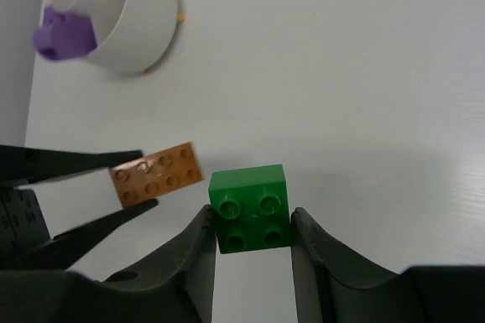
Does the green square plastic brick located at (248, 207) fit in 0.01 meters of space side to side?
No

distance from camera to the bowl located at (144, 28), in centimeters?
37.3 centimeters

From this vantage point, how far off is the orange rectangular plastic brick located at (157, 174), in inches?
9.5 inches

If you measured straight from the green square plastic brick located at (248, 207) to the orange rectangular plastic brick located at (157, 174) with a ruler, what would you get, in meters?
0.131 meters

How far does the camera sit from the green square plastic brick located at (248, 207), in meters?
0.131 meters

